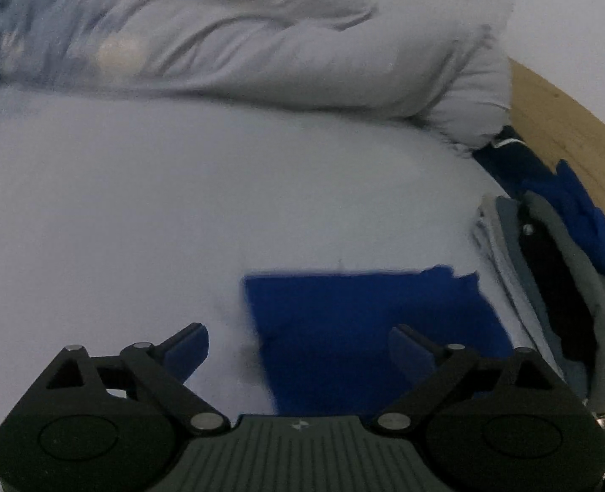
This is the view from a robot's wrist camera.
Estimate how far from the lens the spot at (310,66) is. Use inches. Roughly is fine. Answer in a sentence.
From the lens, the spot at (310,66) is about 17 inches away.
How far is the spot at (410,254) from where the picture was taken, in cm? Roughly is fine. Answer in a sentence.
Along the camera's viewing axis, the spot at (410,254) is 35 centimetres out.
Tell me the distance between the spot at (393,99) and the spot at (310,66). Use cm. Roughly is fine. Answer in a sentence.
From the spot at (393,99) to the spot at (310,66) it is 22 centimetres.
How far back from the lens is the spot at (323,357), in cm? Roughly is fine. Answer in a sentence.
From the viewpoint of this photo, the spot at (323,357) is 21 centimetres away.
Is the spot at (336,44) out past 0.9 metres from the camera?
No
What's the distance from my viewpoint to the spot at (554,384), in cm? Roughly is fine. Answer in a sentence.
Seen from the camera, the spot at (554,384) lies at a depth of 6 centimetres.
